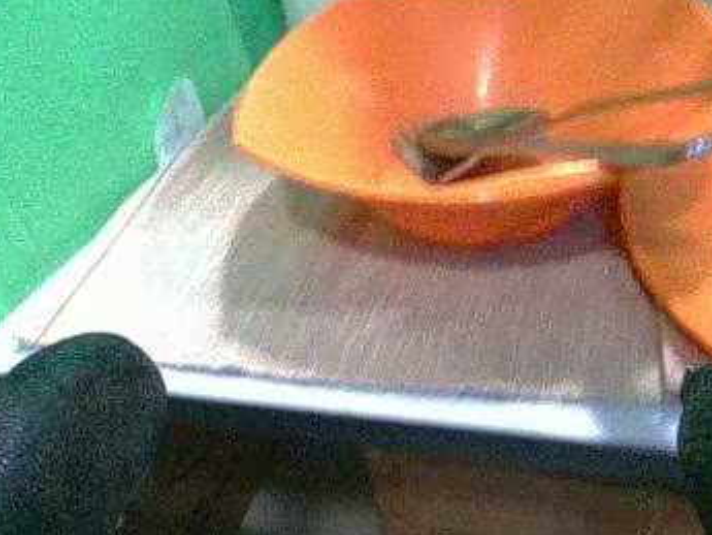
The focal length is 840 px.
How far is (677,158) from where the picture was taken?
22.5 centimetres

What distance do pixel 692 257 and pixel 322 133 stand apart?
14.8 cm

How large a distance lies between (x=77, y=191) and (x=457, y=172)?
0.549 ft

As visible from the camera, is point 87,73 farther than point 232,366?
Yes

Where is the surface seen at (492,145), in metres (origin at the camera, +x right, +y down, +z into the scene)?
(0.054, -0.047, 0.335)

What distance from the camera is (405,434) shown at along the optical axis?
0.876 ft

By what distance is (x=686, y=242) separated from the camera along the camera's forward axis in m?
0.302

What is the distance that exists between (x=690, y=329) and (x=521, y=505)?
260mm

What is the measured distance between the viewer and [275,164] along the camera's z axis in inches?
11.12

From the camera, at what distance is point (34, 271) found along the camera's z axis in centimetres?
35.7

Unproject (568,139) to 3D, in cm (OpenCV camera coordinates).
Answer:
(8.6, -5.1, 34.7)

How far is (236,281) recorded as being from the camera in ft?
1.093

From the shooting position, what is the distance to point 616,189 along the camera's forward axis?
1.109 ft

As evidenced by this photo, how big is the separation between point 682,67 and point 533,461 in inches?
6.85

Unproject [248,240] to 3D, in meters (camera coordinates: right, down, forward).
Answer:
(-0.045, -0.011, 0.354)

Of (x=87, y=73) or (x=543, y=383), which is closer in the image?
(x=543, y=383)

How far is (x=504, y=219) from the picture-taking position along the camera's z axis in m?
0.287

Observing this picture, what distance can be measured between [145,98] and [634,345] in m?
0.258

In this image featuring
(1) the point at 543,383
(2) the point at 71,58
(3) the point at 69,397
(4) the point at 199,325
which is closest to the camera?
(3) the point at 69,397

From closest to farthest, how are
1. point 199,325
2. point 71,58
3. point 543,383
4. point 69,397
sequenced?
point 69,397, point 543,383, point 199,325, point 71,58

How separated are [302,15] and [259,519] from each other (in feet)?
2.527

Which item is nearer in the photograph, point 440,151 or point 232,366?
point 232,366

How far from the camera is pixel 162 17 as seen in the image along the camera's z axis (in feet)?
1.364
